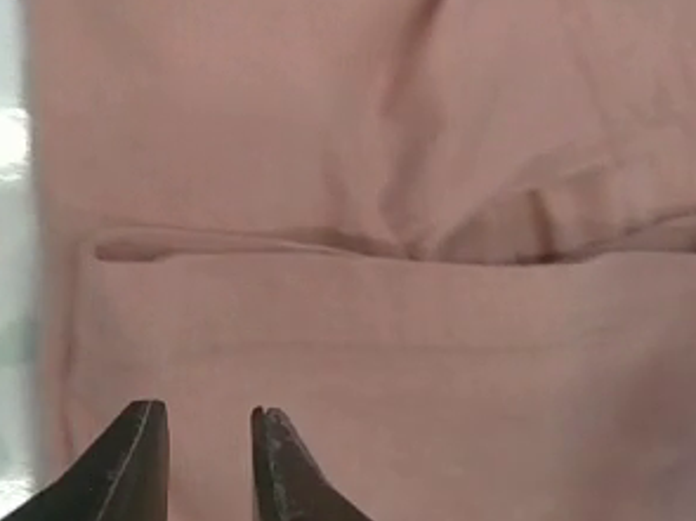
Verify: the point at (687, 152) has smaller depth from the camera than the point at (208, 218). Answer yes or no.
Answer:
no
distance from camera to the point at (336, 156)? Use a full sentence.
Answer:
Looking through the camera, the point at (336, 156) is about 26.4 centimeters away.
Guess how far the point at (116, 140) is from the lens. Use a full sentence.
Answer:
The estimated depth of the point at (116, 140) from the camera is 23.4 centimeters.
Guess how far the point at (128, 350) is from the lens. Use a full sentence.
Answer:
Along the camera's viewing axis, the point at (128, 350) is 23.0 centimeters out.
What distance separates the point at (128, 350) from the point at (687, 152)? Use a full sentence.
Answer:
The estimated distance from the point at (687, 152) to the point at (128, 350) is 20.1 centimeters.
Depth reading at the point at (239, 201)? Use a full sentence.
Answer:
The point at (239, 201) is at a depth of 25.0 centimeters.
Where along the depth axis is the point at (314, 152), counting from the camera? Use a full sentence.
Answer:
The z-distance from the camera to the point at (314, 152) is 26.1 centimeters.
